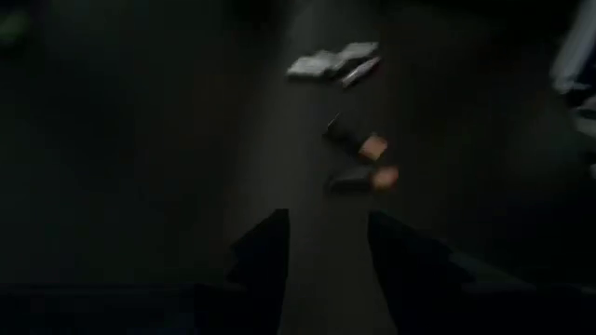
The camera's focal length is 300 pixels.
**Question:** Which is closer to the camera if you compare the spot at [302, 167] and the spot at [67, 247]?
**Answer:** The spot at [67, 247]

**Question:** How far from the spot at [176, 272] is the spot at [572, 86]?
**Answer:** Roughly 45.5 centimetres

**Question:** Checking: how far is the spot at [142, 16] from my camera right now?
**Answer:** Roughly 26.2 centimetres

**Question:** What's the depth of the spot at [176, 272] in this frame?
**Answer:** Roughly 19.2 centimetres

**Question:** How far is the spot at [156, 250] from me, looking through this camera?
**Answer:** Roughly 19.4 centimetres

